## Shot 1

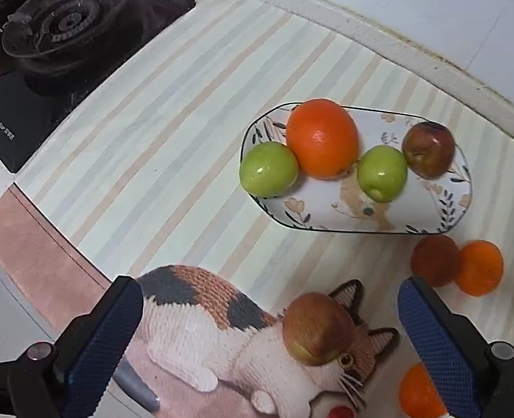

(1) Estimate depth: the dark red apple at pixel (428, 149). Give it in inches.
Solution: ~13.4 inches
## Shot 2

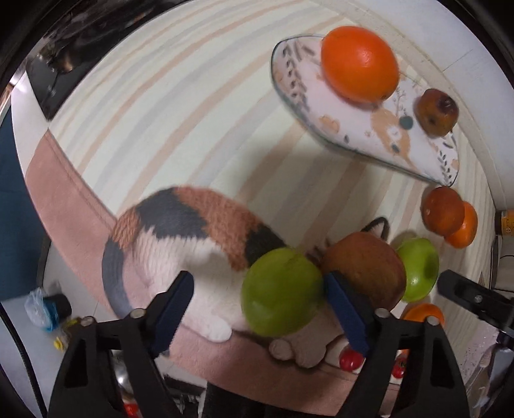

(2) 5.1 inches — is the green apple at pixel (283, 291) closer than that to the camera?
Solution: Yes
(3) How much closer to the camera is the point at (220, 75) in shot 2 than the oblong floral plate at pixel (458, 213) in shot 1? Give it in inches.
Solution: 7.6 inches
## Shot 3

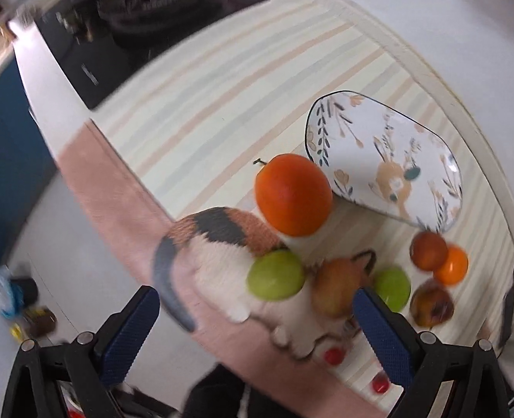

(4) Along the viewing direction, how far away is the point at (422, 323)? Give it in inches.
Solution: ~9.2 inches
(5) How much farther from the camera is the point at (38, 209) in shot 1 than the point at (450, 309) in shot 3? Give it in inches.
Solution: 6.1 inches
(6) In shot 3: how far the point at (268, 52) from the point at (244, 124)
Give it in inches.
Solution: ~5.6 inches
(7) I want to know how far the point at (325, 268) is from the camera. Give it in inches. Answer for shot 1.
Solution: ~13.9 inches
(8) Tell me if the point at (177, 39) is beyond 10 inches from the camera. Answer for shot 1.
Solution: Yes
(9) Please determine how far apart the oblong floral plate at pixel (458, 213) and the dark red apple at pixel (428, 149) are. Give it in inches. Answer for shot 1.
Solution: ~3.3 inches
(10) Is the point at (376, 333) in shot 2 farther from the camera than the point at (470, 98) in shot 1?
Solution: No
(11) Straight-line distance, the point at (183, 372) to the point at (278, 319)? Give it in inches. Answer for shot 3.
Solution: ~41.5 inches
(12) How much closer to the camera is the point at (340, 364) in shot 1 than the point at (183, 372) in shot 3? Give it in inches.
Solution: 25.0 inches
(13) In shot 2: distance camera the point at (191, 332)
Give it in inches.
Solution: ~5.6 inches
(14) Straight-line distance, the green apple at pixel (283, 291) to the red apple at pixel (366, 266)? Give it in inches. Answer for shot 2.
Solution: ~2.0 inches
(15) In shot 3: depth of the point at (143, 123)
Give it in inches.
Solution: ~11.2 inches
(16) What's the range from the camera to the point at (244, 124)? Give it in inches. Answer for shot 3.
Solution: ~11.5 inches
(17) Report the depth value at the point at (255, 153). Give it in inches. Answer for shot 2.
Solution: ~6.1 inches
